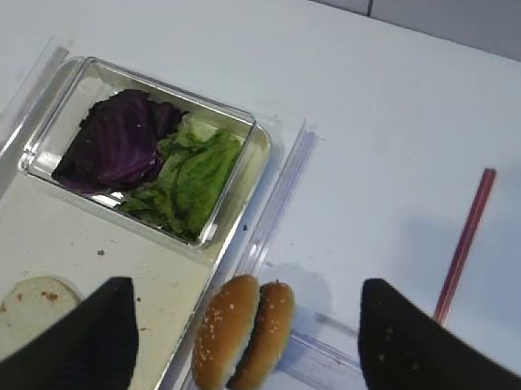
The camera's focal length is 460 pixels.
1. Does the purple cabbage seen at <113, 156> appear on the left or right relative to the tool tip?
left
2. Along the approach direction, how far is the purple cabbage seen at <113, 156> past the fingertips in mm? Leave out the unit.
319
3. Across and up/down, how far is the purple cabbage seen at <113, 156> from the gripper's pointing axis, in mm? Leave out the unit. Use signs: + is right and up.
(-127, -60)
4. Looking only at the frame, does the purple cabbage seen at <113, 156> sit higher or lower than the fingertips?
higher
